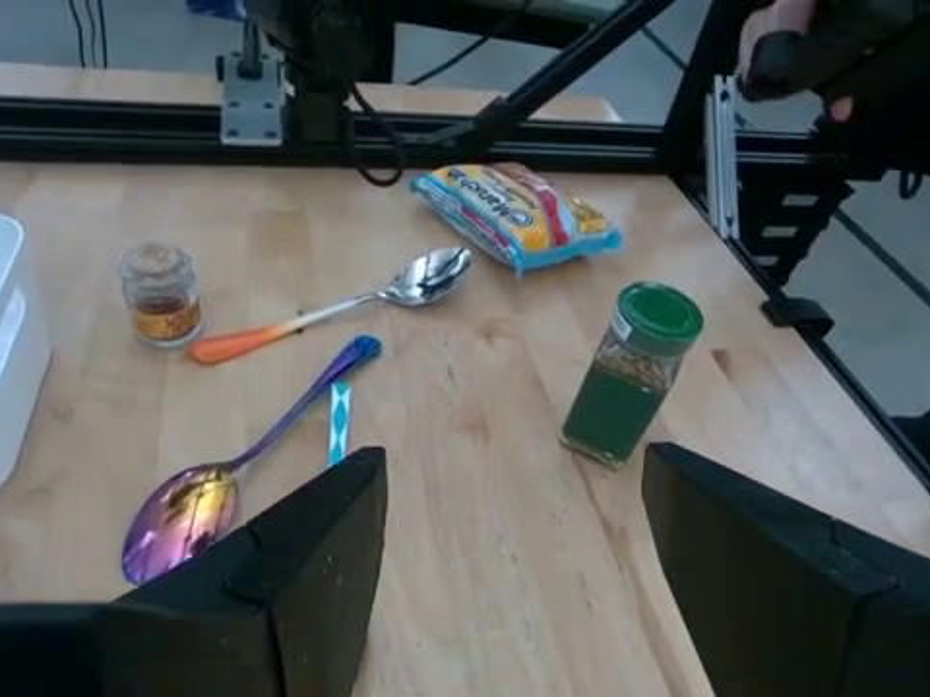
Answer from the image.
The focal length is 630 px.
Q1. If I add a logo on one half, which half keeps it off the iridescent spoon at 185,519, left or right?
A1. right

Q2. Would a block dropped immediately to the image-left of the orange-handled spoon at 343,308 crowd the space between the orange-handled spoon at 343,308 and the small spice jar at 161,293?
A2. yes

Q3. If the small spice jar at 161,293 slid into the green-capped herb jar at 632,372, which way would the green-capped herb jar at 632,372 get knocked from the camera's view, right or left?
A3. right

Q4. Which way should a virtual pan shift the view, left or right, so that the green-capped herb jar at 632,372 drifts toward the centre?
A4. right

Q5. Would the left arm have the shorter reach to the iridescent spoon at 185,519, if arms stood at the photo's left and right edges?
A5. yes

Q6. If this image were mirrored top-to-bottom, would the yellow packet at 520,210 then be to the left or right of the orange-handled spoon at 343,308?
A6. right

